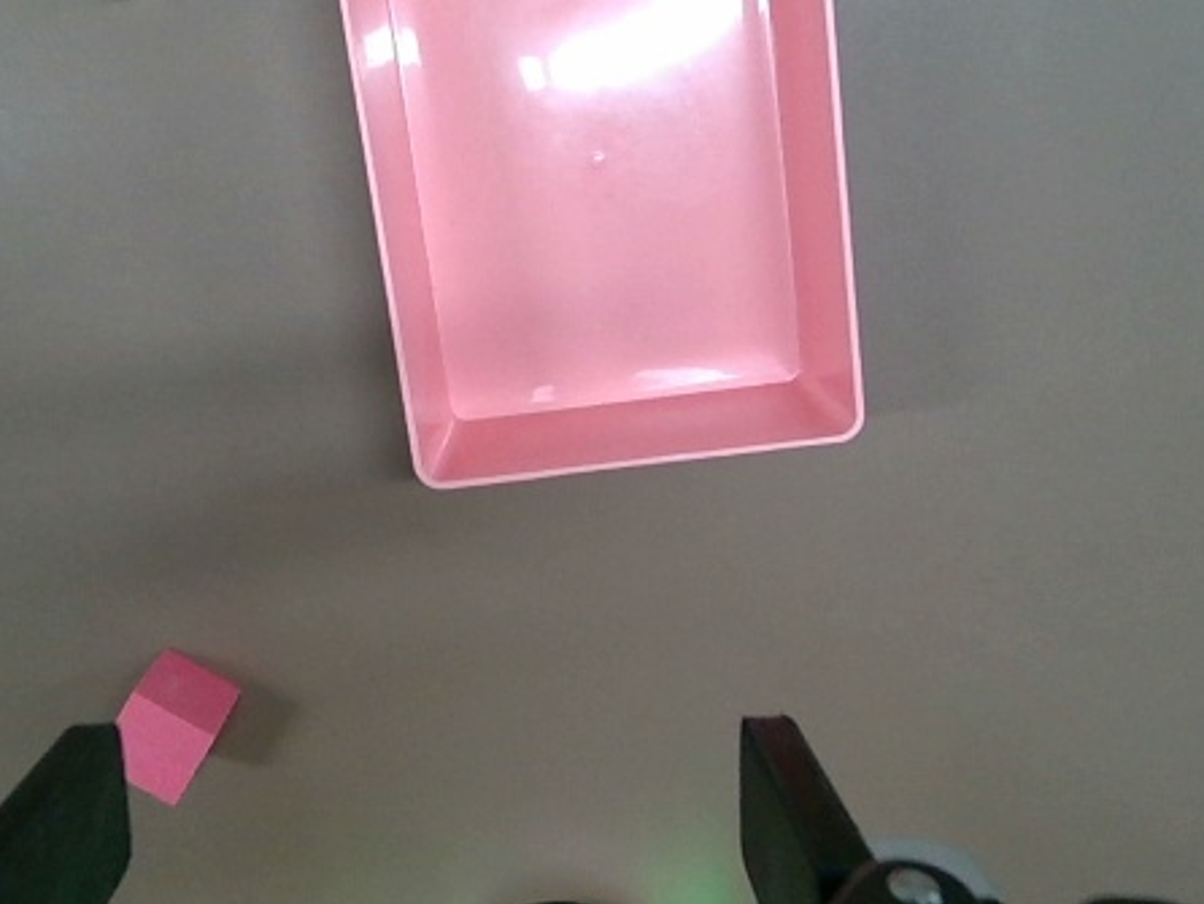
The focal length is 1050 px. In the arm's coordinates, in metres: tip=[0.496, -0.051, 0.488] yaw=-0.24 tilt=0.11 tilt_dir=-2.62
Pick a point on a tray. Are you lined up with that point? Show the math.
Tray: pixel (835, 133)
Going straight down, the gripper lands at: (542, 295)
Offset right in the picture ~ 0.152 m
Offset up in the picture ~ 0.095 m
Picture right, in the arm's axes = (cos(yaw), sin(yaw)) = (cos(-0.24), sin(-0.24)) = (0.971, -0.238)
Picture up, in the arm's axes = (-sin(yaw), cos(yaw)) = (0.238, 0.971)
Move = offset right * picture right + offset up * picture up = 0.152 * (0.971, -0.238) + 0.095 * (0.238, 0.971) = (0.170, 0.056) m
Goal = tip + move = (0.496, -0.051) + (0.170, 0.056) = (0.666, 0.005) m
Length of the move = sqrt(0.170**2 + 0.056**2) = 0.179 m
Lined up (within 0.02 m)? 0.179 >= 0.02, so no
